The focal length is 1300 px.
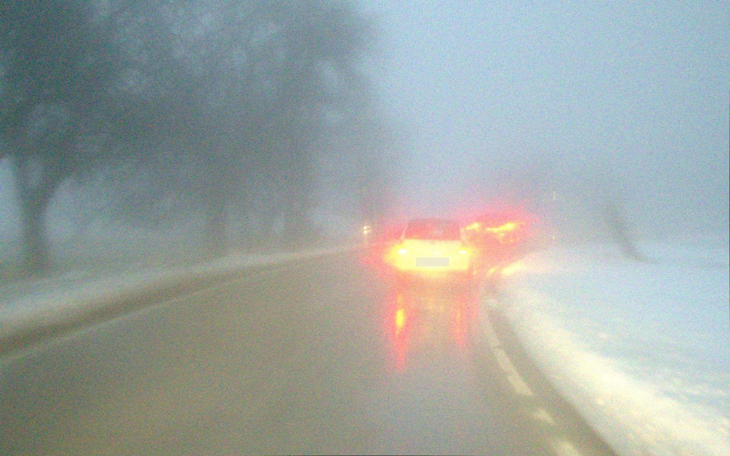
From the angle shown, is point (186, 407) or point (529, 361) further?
point (529, 361)

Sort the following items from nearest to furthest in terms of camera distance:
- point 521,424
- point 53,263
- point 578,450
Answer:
1. point 578,450
2. point 521,424
3. point 53,263

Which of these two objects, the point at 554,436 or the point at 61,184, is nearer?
the point at 554,436

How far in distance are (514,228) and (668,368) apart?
37.1 meters

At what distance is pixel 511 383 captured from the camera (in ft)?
38.0

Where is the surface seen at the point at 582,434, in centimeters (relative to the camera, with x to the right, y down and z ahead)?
(150, 144, 891)

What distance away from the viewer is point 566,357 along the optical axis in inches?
543

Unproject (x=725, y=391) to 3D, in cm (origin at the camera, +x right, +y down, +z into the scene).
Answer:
(295, 136, 1060)

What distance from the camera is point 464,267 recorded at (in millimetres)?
26073

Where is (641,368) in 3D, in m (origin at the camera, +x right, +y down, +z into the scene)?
(2.53, 1.31, 11.85)

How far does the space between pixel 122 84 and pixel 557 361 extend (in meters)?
10.9

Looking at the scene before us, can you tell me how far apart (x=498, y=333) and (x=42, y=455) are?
9131mm

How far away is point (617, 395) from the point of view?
10.8 m

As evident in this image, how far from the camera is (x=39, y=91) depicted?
2084 cm

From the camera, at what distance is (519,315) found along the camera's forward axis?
19120 millimetres

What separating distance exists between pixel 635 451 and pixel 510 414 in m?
1.41

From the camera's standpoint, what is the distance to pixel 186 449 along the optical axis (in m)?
8.17

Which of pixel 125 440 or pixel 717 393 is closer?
pixel 125 440

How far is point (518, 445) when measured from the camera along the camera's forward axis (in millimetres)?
8346

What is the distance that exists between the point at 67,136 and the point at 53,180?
11.7 meters

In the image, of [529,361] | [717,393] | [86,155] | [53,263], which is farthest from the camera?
[53,263]

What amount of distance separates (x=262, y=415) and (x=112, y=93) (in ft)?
44.5

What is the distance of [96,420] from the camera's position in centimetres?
912
